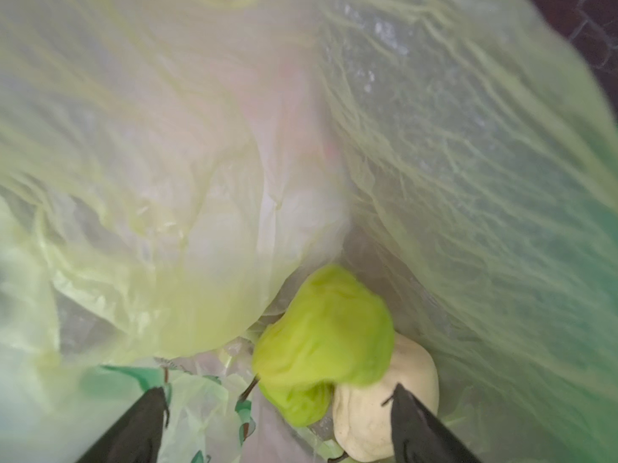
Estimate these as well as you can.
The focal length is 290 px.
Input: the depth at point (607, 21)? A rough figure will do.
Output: 27 cm.
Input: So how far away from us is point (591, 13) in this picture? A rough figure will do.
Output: 27 cm.
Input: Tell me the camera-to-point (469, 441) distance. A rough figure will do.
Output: 22 cm.
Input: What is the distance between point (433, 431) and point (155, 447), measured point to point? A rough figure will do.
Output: 8 cm.
